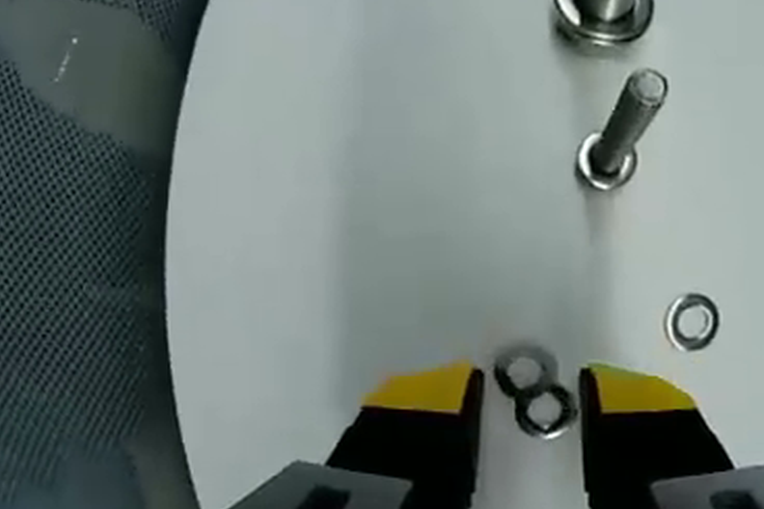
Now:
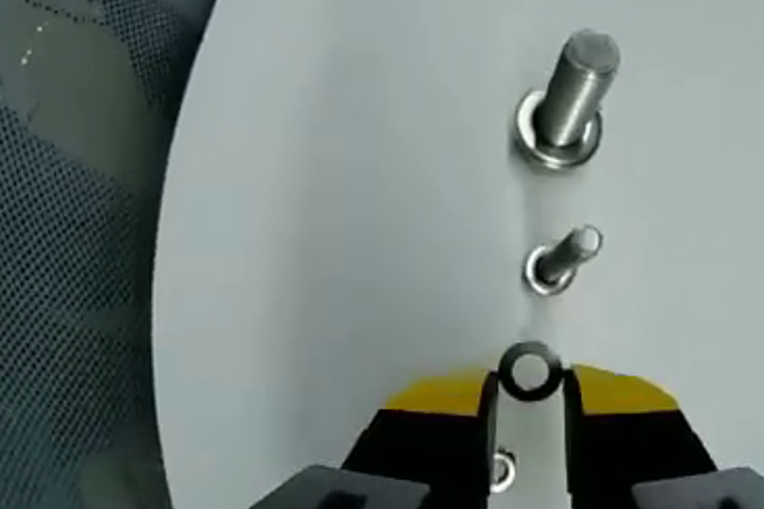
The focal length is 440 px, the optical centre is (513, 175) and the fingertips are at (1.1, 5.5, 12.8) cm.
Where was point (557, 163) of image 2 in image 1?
[606, 38]
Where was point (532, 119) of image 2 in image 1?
out of view
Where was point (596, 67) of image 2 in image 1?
out of view
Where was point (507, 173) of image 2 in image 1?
[550, 59]
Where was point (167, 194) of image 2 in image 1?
[180, 138]
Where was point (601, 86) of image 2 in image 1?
out of view
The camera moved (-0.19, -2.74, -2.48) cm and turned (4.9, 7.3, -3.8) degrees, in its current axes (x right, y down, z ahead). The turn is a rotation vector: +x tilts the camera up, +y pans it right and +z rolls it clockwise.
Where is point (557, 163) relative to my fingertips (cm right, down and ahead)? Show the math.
In image 1: (606, 38)
Lens distortion: small
Without the rotation = (606, 38) rotated by (-4.9, -7.3, 3.8) degrees = (555, 85)
Shift in y = 85 - 163 = -78 px
Pixels from centre = 85 - 175 = -90 px
Depth = (focal length * move down - pixels from centre * move ahead) / shift = (440 * (-2.74) - (-90) * (-2.48)) / (-78) = (-1205.6 - 223.2) / (-78) = -1428.8 / (-78) = 18.3 cm
Right of the camera = (x - centre x) * depth / focal length = (557 - 513) * 18.3 / 440 = 1.8 cm
Down from the camera = (y - centre y) * depth / focal length = (163 - 175) * 18.3 / 440 = -0.5 cm
Offset = (right, down, depth) - fingertips = (1.8, -0.5, 18.3) - (1.1, 5.5, 12.8) = (0.7, -6.0, 5.5) cm
Would closing now pinch that exact spot? no
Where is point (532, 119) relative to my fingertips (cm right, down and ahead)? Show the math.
In image 1: out of view, so can't triangulate
Estimated depth: about 18.1 cm
Right of the camera = (x - centre x) * depth / focal length = (532 - 513) * 18.1 / 440 = 0.8 cm
Down from the camera = (y - centre y) * depth / focal length = (119 - 175) * 18.1 / 440 = -2.3 cm
Offset = (right, down, depth) - fingertips = (0.8, -2.3, 18.1) - (1.1, 5.5, 12.8) = (-0.3, -7.8, 5.3) cm
Would closing now pinch that exact spot? no
